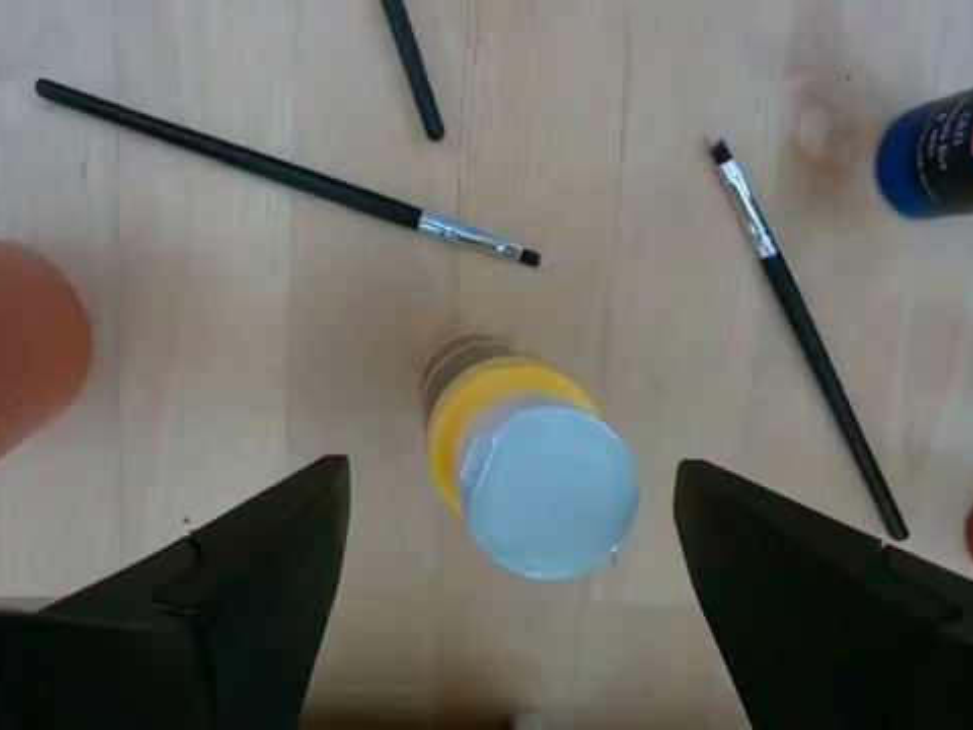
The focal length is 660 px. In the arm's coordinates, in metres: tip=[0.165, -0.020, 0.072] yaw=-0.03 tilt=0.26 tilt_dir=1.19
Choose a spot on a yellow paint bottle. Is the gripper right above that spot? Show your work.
Yellow paint bottle: at (532, 463)
Where the gripper would land: (510, 485)
Error right in the image ~ 0.001 m
Error up in the image ~ 0.006 m
Image right, in the arm's axes = (cos(yaw), sin(yaw)) = (cos(-0.03), sin(-0.03)) = (1.000, -0.030)
Image up, in the arm's axes = (-sin(yaw), cos(yaw)) = (0.030, 1.000)
Move = error right * image right + error up * image up = 0.001 * (1.000, -0.030) + 0.006 * (0.030, 1.000) = (0.001, 0.006) m
Goal = tip + move = (0.165, -0.020) + (0.001, 0.006) = (0.166, -0.014) m
Length of the move = sqrt(0.001**2 + 0.006**2) = 0.006 m
Lined up (within 0.02 m)? 0.006 < 0.02, so yes
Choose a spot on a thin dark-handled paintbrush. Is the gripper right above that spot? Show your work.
Thin dark-handled paintbrush: at (734, 179)
Where the gripper would land: (510, 485)
Error right in the image ~ 0.080 m
Error up in the image ~ 0.065 m
Image right, in the arm's axes = (cos(yaw), sin(yaw)) = (cos(-0.03), sin(-0.03)) = (1.000, -0.030)
Image up, in the arm's axes = (-sin(yaw), cos(yaw)) = (0.030, 1.000)
Move = error right * image right + error up * image up = 0.080 * (1.000, -0.030) + 0.065 * (0.030, 1.000) = (0.082, 0.063) m
Goal = tip + move = (0.165, -0.020) + (0.082, 0.063) = (0.247, 0.043) m
Length of the move = sqrt(0.082**2 + 0.063**2) = 0.103 m
Lined up (within 0.02 m)? 0.103 >= 0.02, so no
